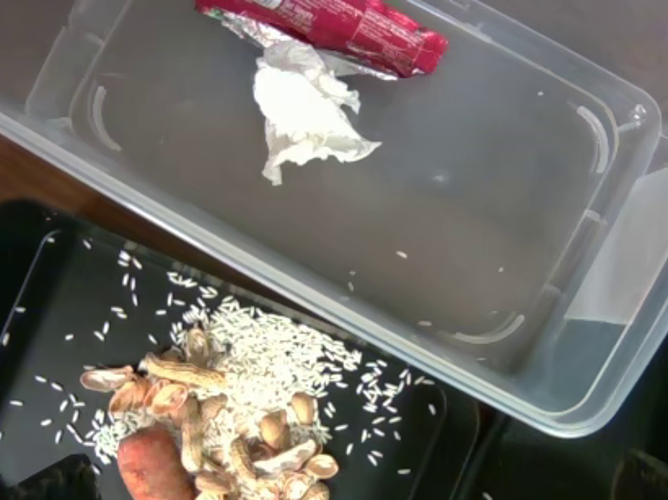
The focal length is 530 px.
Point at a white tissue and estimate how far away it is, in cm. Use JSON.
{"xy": [302, 95], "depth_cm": 25.9}
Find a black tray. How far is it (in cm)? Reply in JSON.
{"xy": [38, 287], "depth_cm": 30.3}
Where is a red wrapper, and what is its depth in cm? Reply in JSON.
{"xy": [355, 26], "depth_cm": 29.5}
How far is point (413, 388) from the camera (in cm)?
29.5
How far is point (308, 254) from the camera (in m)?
0.29
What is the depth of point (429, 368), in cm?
19.6
